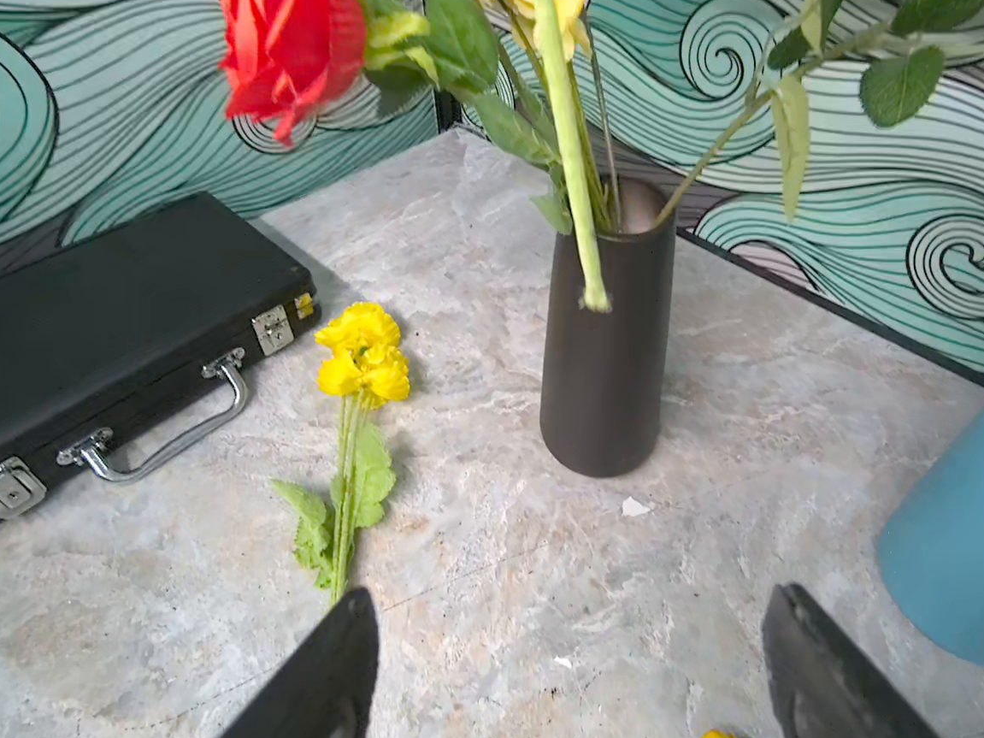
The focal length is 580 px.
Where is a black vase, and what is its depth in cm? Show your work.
Position in the image: (605, 348)
Opposite edges: (545, 338), (665, 349)
Span in the image = sqrt((665 - 545)^2 + (349 - 338)^2) = 121 px
Real span ≈ 8.4 cm
Distance from the camera = focal length * real span / span in the image = 580 * 8.4 / 121 = 40.3 cm
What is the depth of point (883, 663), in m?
0.375
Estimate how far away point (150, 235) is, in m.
0.557
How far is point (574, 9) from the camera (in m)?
0.287
